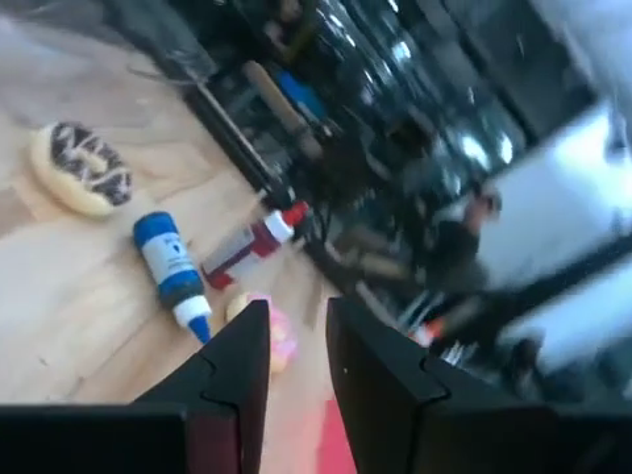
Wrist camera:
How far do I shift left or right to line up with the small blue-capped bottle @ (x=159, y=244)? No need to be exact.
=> 10 centimeters to the left
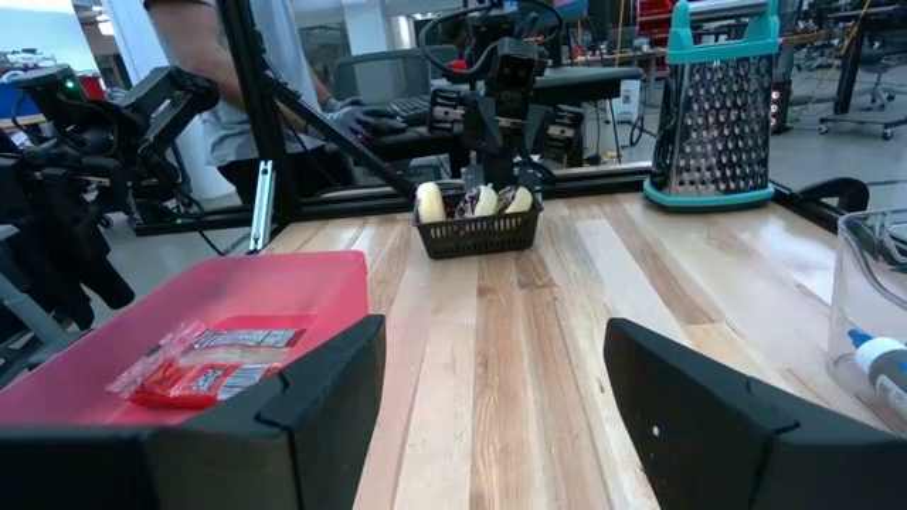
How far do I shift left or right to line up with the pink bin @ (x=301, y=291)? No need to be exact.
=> 17 centimeters to the left
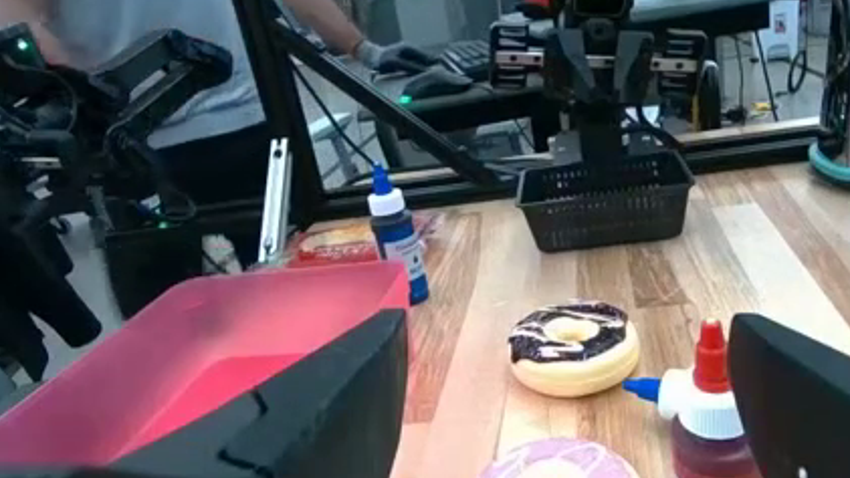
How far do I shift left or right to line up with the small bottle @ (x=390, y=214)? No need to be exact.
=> 11 centimeters to the left
